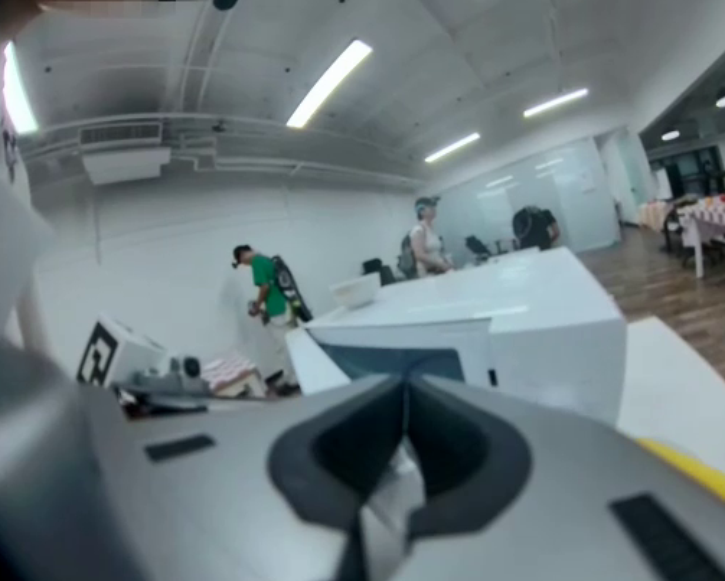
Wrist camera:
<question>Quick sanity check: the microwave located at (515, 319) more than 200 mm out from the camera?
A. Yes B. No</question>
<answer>B</answer>
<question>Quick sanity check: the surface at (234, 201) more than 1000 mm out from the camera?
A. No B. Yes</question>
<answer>B</answer>
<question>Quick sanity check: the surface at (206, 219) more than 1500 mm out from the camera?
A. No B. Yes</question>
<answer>B</answer>
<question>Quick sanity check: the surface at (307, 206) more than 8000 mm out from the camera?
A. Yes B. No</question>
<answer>B</answer>
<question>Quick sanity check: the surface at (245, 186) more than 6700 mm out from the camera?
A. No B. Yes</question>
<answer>A</answer>
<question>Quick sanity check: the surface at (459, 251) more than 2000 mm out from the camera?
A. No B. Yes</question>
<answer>B</answer>
